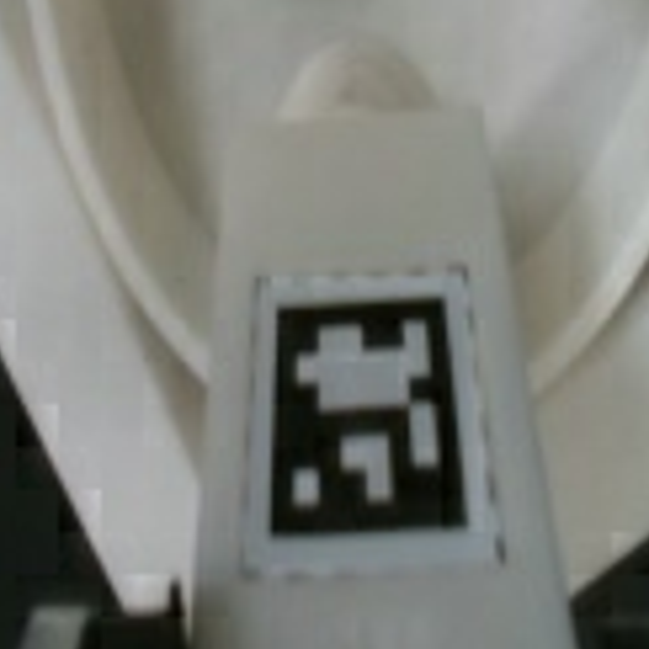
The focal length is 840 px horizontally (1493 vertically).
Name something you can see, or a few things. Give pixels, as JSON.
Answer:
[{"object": "leg block", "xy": [364, 385]}]

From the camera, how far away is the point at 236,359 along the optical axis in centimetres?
8.5

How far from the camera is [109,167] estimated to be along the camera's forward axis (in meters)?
0.135

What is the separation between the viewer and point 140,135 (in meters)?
0.142

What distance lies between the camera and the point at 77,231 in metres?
0.134

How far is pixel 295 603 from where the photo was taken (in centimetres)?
7.4

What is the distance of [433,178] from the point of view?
0.311 feet

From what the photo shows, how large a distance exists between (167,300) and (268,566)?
0.222 feet

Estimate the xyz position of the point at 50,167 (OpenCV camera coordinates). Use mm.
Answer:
(-43, -14, 132)

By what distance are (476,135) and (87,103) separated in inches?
2.60

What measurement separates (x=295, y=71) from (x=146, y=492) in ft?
0.157

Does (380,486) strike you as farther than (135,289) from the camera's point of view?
No

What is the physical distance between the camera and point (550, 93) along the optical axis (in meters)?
0.141

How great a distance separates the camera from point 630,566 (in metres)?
0.169

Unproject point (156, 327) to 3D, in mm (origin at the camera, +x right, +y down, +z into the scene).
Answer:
(-28, 0, 140)

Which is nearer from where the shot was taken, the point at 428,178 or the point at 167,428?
the point at 428,178

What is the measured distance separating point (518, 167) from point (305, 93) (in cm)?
3.8
